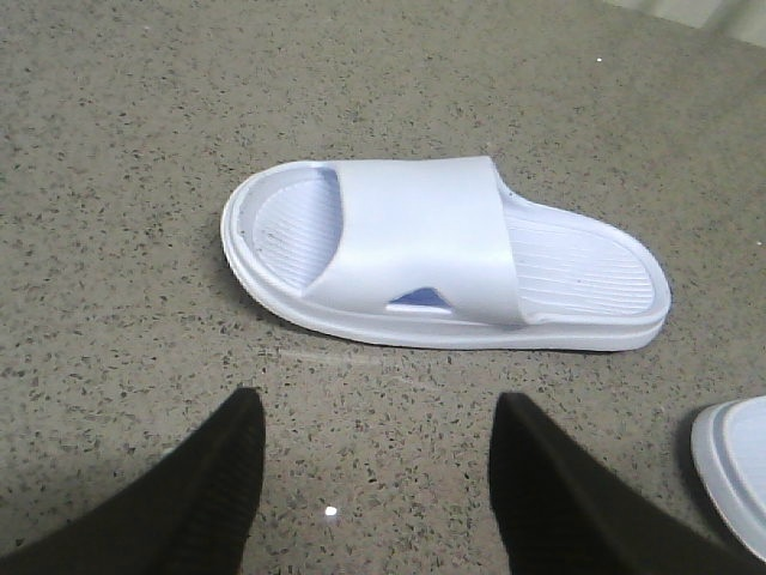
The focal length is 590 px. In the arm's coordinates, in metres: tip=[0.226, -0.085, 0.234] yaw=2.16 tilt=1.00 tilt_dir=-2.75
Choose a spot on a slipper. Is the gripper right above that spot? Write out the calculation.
Slipper: pixel (389, 252)
Spot straight below the gripper: (267, 545)
Error right in the picture ≈ 0.031 m
Error up in the picture ≈ 0.110 m
Picture right, in the arm's axes = (cos(yaw), sin(yaw)) = (cos(2.16), sin(2.16)) = (-0.556, 0.831)
Picture up, in the arm's axes = (-sin(yaw), cos(yaw)) = (-0.831, -0.556)
Move = error right × picture right + error up × picture up = 0.031 × (-0.556, 0.831) + 0.110 × (-0.831, -0.556) = (-0.109, -0.035) m
Goal = tip + move = (0.226, -0.085) + (-0.109, -0.035) = (0.117, -0.120) m
Distance to move = √((-0.109)² + (-0.035)²) = 0.114 m
Lined up (within 0.02 m)? 0.114 ≥ 0.02, so no
